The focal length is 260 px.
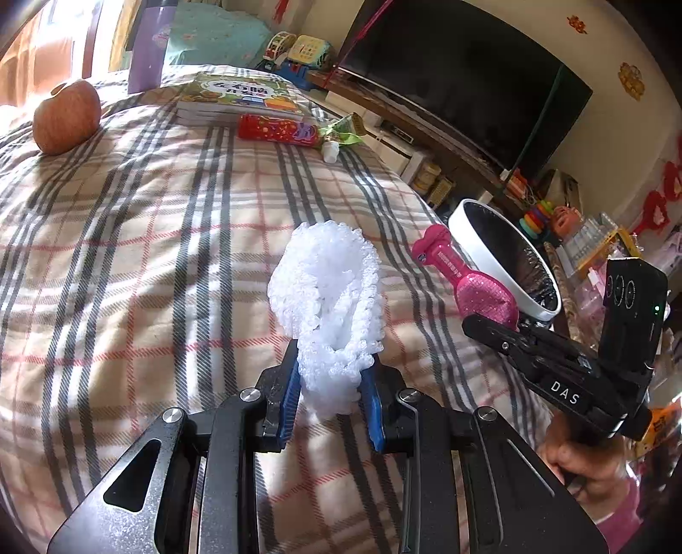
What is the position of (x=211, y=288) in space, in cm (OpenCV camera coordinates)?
(-6.2, 0.4, 13.0)

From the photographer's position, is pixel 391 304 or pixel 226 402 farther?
pixel 391 304

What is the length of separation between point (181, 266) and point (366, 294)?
102 mm

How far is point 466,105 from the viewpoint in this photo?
0.92 m

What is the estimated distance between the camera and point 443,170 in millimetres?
1180

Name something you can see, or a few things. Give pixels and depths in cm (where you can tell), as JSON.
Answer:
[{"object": "plaid-covered bed", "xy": [149, 238], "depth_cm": 13.5}, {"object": "white foam-net fruit sleeve", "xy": [327, 298]}]

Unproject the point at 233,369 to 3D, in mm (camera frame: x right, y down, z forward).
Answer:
(-45, 42, 114)

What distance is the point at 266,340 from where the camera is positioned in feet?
0.43

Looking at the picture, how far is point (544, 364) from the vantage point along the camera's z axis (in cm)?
10.8

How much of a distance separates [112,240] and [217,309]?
0.09 m

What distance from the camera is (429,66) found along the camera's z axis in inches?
35.45

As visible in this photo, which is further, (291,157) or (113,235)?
(291,157)

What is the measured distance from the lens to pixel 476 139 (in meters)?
0.98

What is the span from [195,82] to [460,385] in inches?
18.76

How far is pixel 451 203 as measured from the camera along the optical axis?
1.24 m

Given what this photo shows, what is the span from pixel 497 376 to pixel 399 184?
232 millimetres

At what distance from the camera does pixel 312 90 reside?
3.900ft

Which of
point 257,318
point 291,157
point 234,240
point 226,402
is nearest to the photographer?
point 226,402
